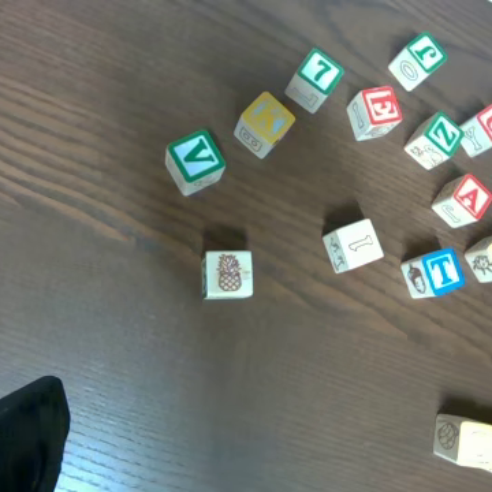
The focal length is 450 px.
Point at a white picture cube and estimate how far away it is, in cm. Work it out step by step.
Position in the image: (353, 246)
Edge pixels: (328, 255), (375, 237)
Apparent size = √((375 − 328)² + (255 − 237)²) = 50 px
Physical size ≈ 3.7 cm
Depth = focal length × physical size / apparent size = 450 × 3.7 / 50 = 33.3 cm
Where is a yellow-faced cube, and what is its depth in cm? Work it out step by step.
Position in the image: (265, 122)
Edge pixels: (244, 145), (281, 104)
Apparent size = √((281 − 244)² + (145 − 104)²) = 55 px
Physical size ≈ 4.0 cm
Depth = focal length × physical size / apparent size = 450 × 4.0 / 55 = 32.7 cm
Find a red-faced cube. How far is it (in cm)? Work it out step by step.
Position in the image: (462, 200)
Edge pixels: (444, 220), (481, 183)
Apparent size = √((481 − 444)² + (220 − 183)²) = 52 px
Physical size ≈ 4.1 cm
Depth = focal length × physical size / apparent size = 450 × 4.1 / 52 = 35.5 cm
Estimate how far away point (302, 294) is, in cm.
33.3
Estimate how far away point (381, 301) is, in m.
0.351
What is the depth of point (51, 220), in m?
0.295
